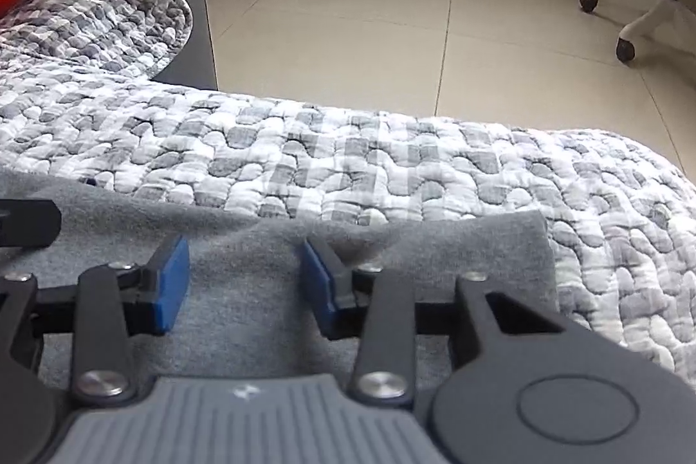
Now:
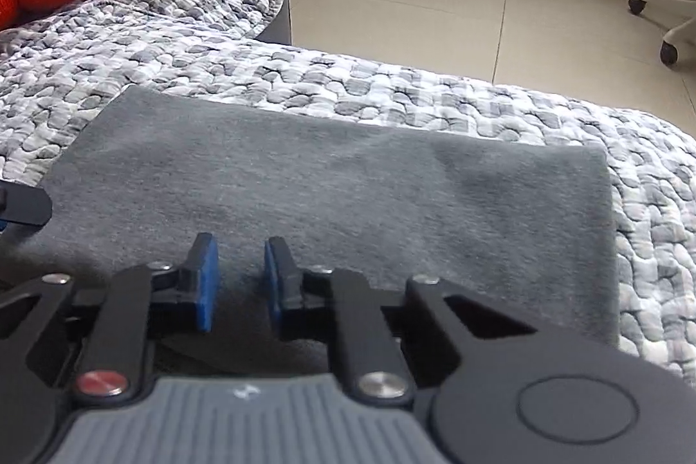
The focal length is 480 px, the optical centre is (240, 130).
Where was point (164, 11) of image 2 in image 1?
[54, 51]
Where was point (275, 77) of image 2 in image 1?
[146, 130]
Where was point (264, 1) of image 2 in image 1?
[169, 31]
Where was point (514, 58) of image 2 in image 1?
[461, 68]
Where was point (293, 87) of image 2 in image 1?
[163, 142]
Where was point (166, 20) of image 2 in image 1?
[53, 62]
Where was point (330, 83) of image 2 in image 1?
[208, 134]
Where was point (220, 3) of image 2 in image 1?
[121, 37]
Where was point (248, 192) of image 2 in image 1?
hidden
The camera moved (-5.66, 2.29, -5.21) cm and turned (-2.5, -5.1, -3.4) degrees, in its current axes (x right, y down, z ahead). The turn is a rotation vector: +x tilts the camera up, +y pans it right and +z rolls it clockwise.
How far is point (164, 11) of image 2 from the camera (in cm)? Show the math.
In image 1: (54, 51)
Lens distortion: too large to triangulate
Depth ~ 52.6 cm
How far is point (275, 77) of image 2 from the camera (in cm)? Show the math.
In image 1: (146, 130)
Lens distortion: small
Without the rotation = (146, 130) rotated by (2.5, 5.1, 3.4) degrees = (190, 105)
Shift in x = 190 - 275 = -85 px
Pixels from centre = 190 - 240 = -50 px
Depth = (focal length * move right - pixels from centre * move ahead) / shift = (480 * (-5.66) - (-50) * (-5.21)) / (-85) = (-2716.8 - 260.5) / (-85) = -2977.3 / (-85) = 35.0 cm
